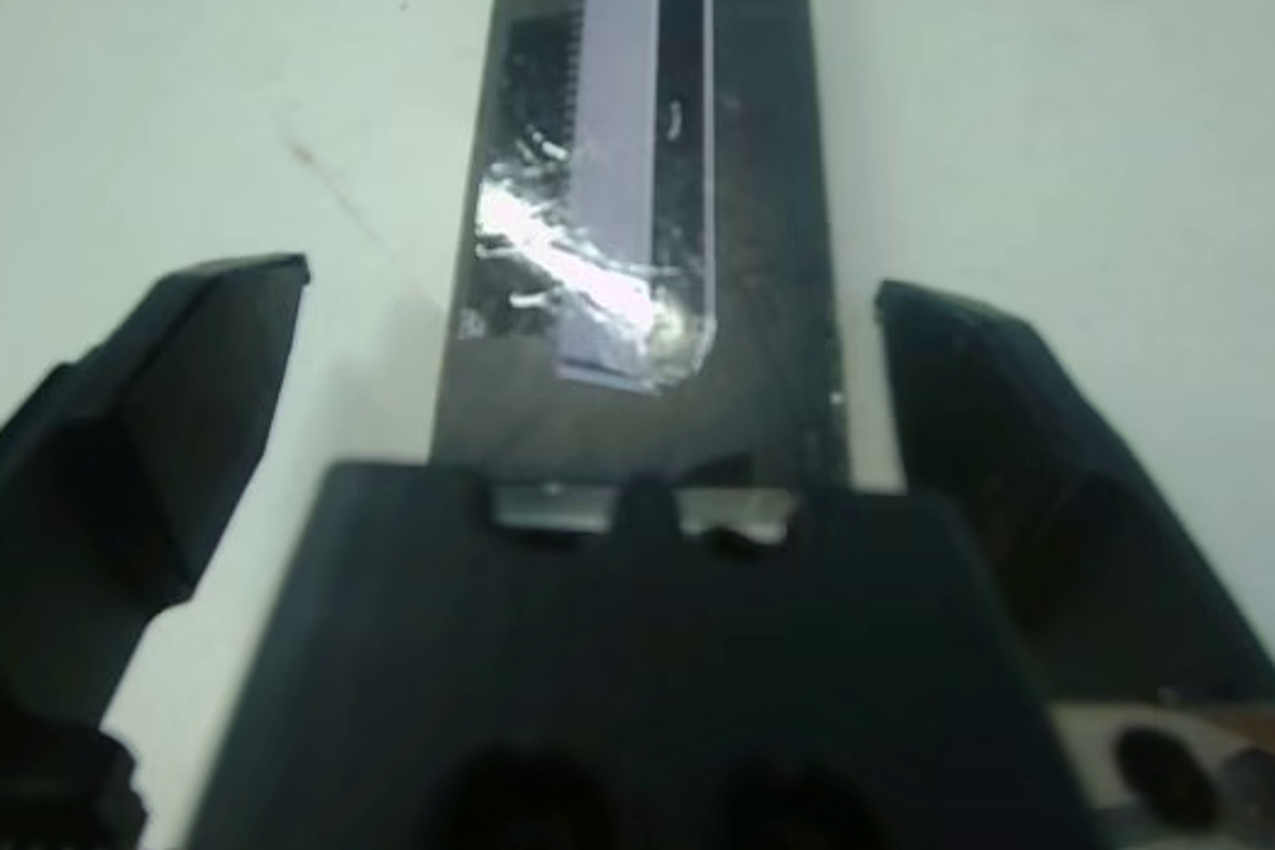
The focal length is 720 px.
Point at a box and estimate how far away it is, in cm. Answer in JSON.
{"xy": [643, 313], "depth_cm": 9.9}
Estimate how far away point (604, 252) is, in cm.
10.5
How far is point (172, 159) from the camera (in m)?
0.164
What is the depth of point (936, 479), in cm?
9.3
